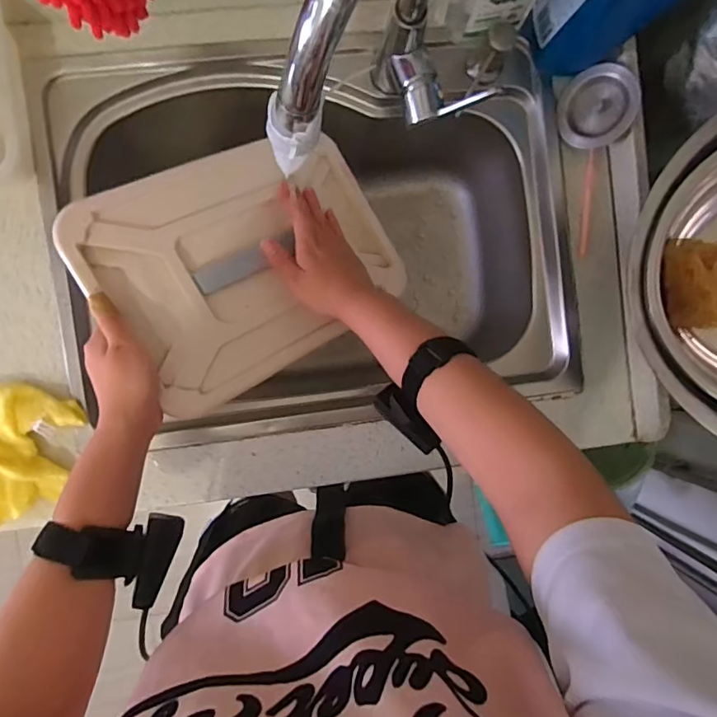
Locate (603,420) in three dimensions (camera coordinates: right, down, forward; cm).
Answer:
(29.0, 7.4, 60.2)

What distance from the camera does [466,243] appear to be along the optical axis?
0.75m

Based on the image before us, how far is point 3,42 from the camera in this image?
474 mm

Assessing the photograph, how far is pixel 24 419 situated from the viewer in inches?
20.70

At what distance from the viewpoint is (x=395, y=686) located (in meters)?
0.23

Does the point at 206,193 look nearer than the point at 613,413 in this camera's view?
Yes

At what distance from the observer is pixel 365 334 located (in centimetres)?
45.2

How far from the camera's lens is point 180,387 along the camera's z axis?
1.506ft

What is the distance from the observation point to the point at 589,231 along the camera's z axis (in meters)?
0.59

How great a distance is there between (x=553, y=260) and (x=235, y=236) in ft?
1.19

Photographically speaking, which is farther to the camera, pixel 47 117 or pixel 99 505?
pixel 47 117

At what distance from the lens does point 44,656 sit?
0.33m

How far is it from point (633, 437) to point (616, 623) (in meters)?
0.44

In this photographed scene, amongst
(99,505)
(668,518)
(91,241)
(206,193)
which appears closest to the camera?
(99,505)

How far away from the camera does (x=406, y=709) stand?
0.22m

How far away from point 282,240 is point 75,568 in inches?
12.80

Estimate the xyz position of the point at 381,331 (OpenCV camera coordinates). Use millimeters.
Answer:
(20, -24, 447)

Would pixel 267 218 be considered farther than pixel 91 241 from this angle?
Yes

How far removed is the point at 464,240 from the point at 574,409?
0.975ft

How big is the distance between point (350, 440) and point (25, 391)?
1.142 feet

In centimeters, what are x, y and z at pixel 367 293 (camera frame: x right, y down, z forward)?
(0.8, -5.8, 45.8)

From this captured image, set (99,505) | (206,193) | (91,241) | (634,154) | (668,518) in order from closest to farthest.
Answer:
1. (99,505)
2. (91,241)
3. (206,193)
4. (634,154)
5. (668,518)

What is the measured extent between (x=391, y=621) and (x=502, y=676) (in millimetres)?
64
